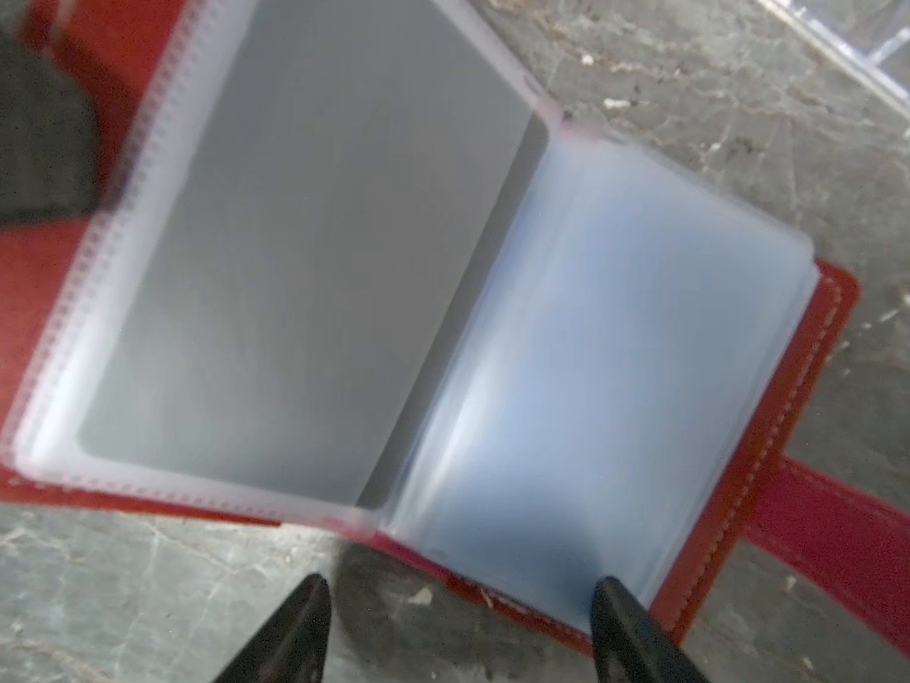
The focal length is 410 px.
up or down, end-effector frame, gripper line to the bluish sleeves @ <598, 376>, how far The bluish sleeves @ <598, 376> are 4.3 centimetres up.
Find the left/right offset of the bluish sleeves @ <598, 376> relative to the tips of the gripper. About 3.2 centimetres right, I think.
Along the gripper's pointing direction, would the bluish sleeves @ <598, 376> lie beyond a 3.5 centimetres advance? no
